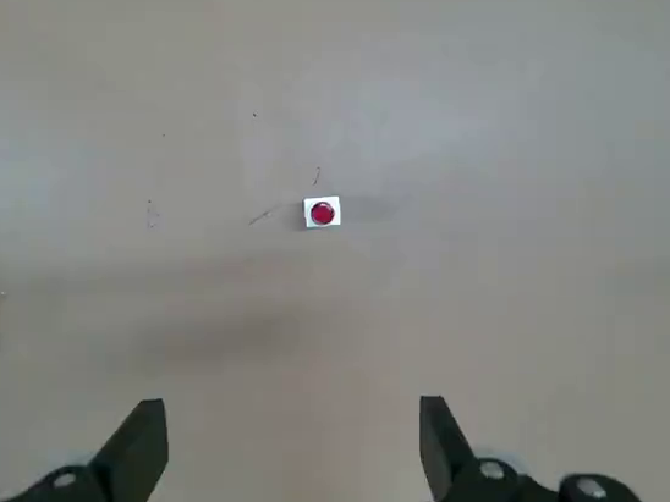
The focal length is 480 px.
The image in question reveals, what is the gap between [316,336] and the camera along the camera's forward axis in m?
0.564

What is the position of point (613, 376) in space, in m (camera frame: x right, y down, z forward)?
(0.334, 0.151, 0.577)

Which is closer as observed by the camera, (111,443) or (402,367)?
(111,443)

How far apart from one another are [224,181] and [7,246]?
0.268m

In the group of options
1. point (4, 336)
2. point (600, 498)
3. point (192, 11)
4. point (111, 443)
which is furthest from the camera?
point (4, 336)

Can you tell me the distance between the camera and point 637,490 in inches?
23.53

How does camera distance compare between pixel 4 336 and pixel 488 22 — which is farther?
pixel 4 336

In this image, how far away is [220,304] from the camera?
1.828 feet

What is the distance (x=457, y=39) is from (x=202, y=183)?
329 millimetres

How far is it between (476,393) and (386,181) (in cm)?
27.8

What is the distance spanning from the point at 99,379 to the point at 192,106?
344 millimetres

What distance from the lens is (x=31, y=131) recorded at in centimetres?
52.5

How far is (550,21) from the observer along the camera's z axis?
20.41 inches

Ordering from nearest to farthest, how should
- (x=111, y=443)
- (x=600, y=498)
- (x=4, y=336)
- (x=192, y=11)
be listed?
(x=600, y=498) → (x=111, y=443) → (x=192, y=11) → (x=4, y=336)

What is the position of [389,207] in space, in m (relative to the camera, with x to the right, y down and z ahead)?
(0.062, -0.051, 0.545)

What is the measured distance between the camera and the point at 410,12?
51.4 centimetres

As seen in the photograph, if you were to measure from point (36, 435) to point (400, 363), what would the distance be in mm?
455

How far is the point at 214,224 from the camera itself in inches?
21.41

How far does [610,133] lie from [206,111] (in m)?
0.458

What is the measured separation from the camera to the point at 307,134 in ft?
1.744

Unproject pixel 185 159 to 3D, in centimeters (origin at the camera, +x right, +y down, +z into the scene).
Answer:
(-17.1, -10.5, 53.3)

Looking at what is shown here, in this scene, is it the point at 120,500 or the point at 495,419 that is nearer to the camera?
the point at 120,500

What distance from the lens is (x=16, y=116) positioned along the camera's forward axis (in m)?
0.523
